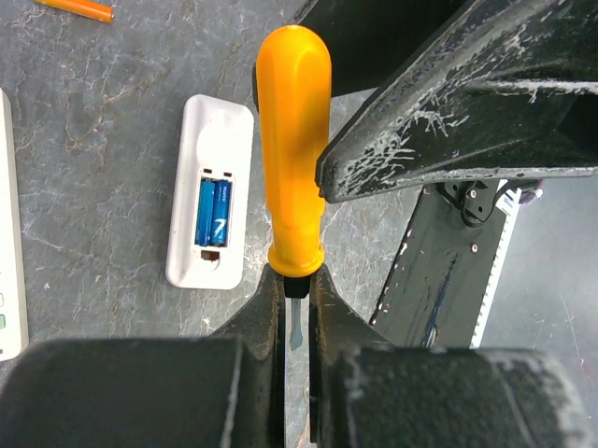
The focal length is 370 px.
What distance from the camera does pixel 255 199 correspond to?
0.28 metres

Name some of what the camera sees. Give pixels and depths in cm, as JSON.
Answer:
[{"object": "white remote control", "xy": [210, 187], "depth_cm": 24.3}, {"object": "orange-handled screwdriver", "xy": [291, 140], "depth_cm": 8.8}]

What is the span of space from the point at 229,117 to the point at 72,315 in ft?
0.52

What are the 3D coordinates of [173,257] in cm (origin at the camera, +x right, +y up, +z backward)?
(-8.3, -2.1, -23.2)

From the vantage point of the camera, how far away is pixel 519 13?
0.218 feet

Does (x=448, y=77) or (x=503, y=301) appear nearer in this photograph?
(x=448, y=77)

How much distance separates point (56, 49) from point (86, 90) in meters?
0.03

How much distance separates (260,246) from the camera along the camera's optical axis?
0.27 m

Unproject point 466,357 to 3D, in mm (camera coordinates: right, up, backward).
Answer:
(15, -12, -33)

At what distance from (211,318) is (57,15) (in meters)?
0.22

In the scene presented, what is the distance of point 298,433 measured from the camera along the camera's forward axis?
0.27m

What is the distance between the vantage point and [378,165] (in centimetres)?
8.0

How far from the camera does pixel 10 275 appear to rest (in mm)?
190

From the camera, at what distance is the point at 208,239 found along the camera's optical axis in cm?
23.8

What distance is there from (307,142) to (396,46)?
0.157 feet

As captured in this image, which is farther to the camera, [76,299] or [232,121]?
[232,121]

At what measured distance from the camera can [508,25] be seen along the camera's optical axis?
0.07m

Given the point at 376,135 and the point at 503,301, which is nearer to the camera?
the point at 376,135
